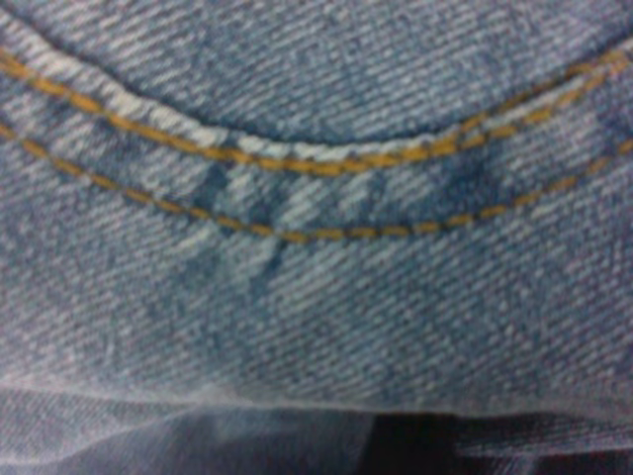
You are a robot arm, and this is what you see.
Pixel 380,391 has a depth from the camera of 8.4 centimeters.
Pixel 390,448 has a depth from the camera of 8.7 centimeters.
Pixel 446,447 has a depth from the camera of 8.8 centimeters.
Pixel 427,446 has a depth from the camera of 8.8 centimeters.
